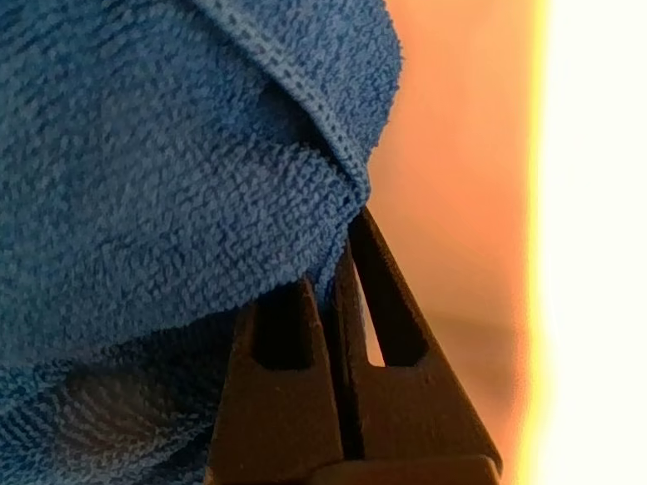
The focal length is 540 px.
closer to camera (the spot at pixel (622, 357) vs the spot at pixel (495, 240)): The spot at pixel (495, 240).
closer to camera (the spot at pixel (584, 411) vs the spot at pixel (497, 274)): The spot at pixel (497, 274).
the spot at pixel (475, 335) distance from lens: 0.186 m.
